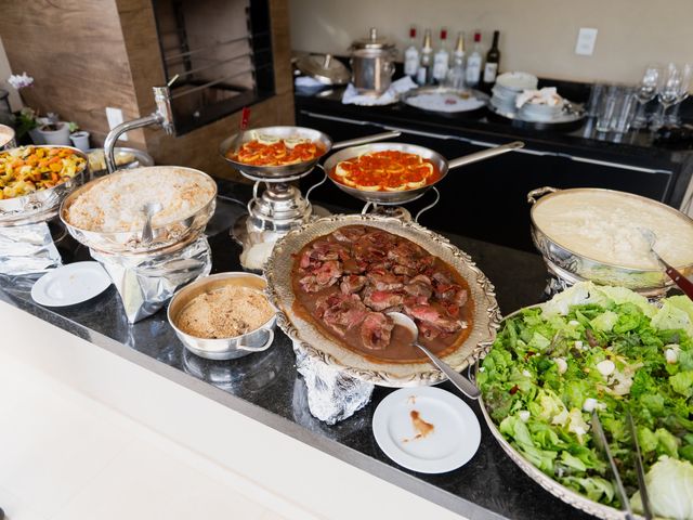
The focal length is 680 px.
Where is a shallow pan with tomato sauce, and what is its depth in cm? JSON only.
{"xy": [396, 170], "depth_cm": 149.8}
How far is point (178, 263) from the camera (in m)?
1.311
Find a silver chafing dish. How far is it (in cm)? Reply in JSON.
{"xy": [592, 267], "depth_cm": 116.3}
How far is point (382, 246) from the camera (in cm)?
124.2
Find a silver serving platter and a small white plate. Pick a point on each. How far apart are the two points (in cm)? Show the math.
Silver serving platter: at (351, 358), depth ≈ 103.4 cm
Small white plate: at (440, 439), depth ≈ 106.3 cm
Offset in the image plane ≈ 19.1 cm
Depth offset = 106.3 - 103.4 = 2.9 cm
Total distance = sqrt(offset in the image plane^2 + depth offset^2) = sqrt(19.1^2 + 2.9^2) = 19.3 cm
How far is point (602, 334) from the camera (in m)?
1.110
